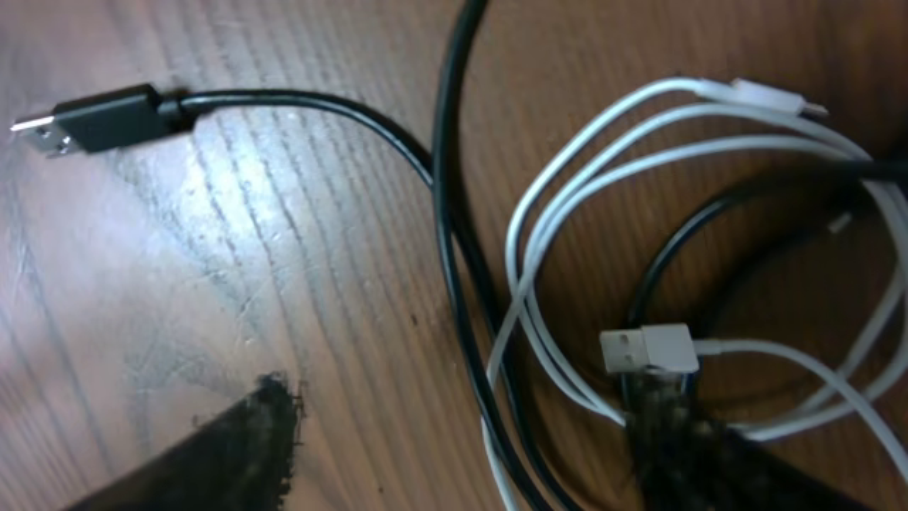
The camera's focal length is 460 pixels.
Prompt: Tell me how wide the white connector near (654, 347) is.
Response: roughly 0.012 meters

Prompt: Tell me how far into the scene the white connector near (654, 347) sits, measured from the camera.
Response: roughly 0.135 meters

